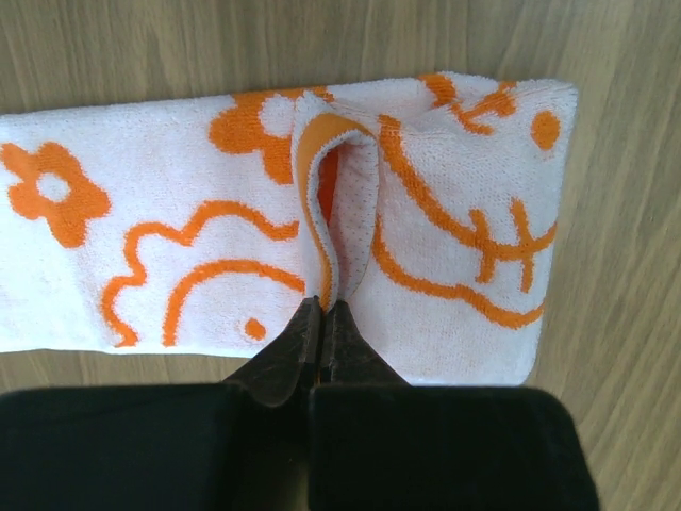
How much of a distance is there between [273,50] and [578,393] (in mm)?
206

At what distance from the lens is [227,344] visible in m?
0.21

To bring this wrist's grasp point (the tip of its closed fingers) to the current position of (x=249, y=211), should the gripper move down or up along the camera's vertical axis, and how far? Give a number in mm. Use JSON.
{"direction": "up", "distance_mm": 38}

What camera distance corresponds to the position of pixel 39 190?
0.19 meters

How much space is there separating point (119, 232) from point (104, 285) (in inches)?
1.29

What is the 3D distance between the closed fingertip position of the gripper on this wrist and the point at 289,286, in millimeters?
46

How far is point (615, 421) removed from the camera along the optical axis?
203 millimetres

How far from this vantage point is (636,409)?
198 millimetres

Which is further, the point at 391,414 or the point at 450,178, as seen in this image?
the point at 450,178

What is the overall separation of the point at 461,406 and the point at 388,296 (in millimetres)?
129

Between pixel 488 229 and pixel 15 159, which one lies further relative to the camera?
pixel 15 159

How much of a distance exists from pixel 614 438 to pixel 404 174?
7.04 inches

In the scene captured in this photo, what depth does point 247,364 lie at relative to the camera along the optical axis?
8.8 centimetres

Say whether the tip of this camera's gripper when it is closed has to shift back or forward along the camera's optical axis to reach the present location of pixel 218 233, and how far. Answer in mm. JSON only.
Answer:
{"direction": "forward", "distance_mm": 37}

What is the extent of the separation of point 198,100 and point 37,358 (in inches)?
7.78

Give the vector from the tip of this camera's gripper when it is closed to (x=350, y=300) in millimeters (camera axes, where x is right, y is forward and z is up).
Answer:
(9, 12, 1)

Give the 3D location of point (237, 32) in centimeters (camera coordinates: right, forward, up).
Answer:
(-4.1, 15.8, 8.8)

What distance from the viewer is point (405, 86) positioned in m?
0.15

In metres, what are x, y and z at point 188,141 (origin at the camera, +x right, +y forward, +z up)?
(-0.062, 0.167, 0.049)

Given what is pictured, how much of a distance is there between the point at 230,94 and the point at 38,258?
13.4 centimetres

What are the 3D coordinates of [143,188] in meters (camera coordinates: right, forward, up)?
(-0.088, 0.183, 0.032)

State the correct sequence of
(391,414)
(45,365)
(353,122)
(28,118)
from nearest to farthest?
1. (391,414)
2. (353,122)
3. (28,118)
4. (45,365)

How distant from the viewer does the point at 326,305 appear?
0.441 ft

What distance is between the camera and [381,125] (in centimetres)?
13.4

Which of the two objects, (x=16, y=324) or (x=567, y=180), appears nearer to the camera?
(x=567, y=180)

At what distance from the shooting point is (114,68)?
172 millimetres

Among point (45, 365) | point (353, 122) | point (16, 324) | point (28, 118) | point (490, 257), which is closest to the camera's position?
point (353, 122)
